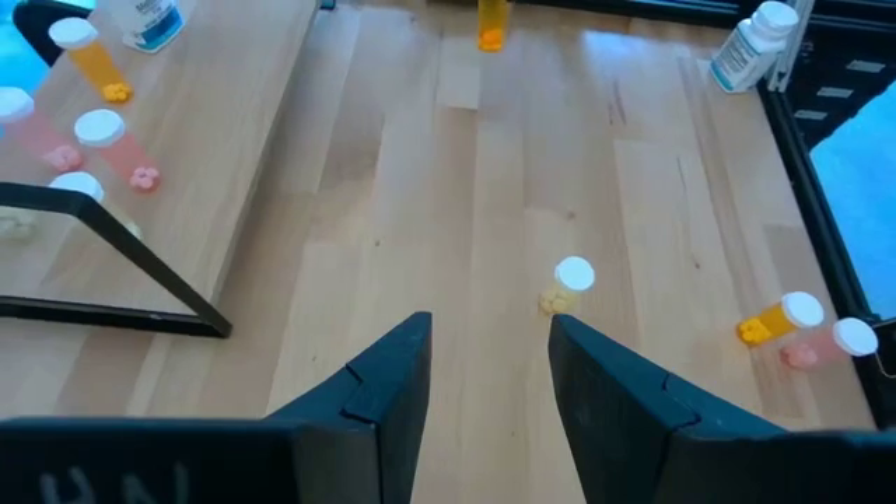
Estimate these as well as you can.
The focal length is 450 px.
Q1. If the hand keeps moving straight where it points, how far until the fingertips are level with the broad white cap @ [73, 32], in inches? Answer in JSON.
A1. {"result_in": 10.4}

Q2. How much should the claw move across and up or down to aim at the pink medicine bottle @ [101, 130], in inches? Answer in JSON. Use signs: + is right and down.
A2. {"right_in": -9.3, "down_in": -1.3}

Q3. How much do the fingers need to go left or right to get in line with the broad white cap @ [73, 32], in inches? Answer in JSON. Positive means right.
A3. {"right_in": -11.2}

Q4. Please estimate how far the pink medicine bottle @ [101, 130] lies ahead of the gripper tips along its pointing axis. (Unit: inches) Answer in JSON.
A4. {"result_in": 7.9}

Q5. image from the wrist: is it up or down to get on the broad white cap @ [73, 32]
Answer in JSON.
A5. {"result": "up"}

